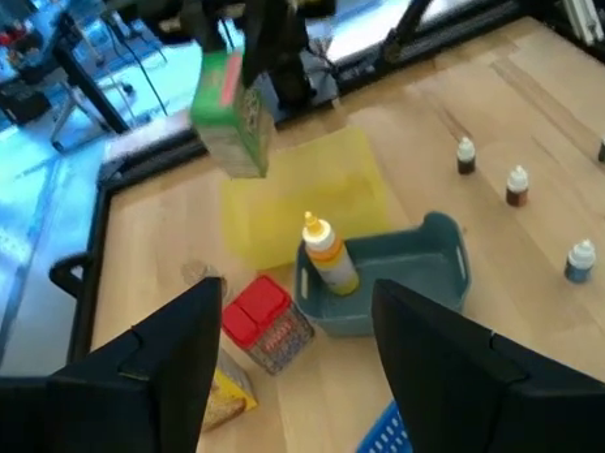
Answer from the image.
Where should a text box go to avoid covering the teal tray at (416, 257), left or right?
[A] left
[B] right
[A] left

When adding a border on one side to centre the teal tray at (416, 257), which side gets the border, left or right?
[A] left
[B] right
[B] right

